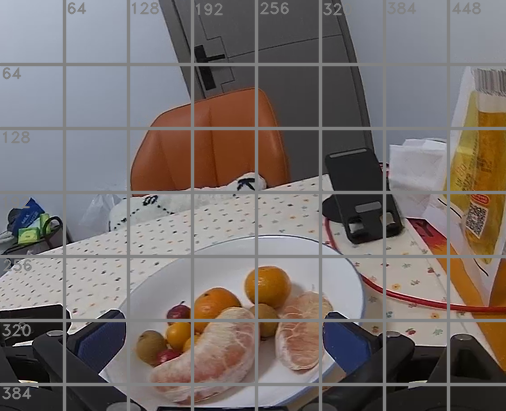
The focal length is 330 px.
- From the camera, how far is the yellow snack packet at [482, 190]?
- 21.6 cm.
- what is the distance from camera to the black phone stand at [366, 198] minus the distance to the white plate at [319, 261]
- 8.4 cm.
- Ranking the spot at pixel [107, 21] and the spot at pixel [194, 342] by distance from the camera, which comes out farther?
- The spot at pixel [107, 21].
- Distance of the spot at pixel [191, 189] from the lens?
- 84.1 cm.
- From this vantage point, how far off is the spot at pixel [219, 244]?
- 33.6 cm.
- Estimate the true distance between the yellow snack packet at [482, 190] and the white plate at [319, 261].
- 15.1 cm.
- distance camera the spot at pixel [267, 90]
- 165.8 cm.
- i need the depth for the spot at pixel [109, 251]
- 50.2 cm.
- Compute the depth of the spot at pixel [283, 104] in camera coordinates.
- 169.1 cm.
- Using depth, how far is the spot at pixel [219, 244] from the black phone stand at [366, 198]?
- 17.2 cm.
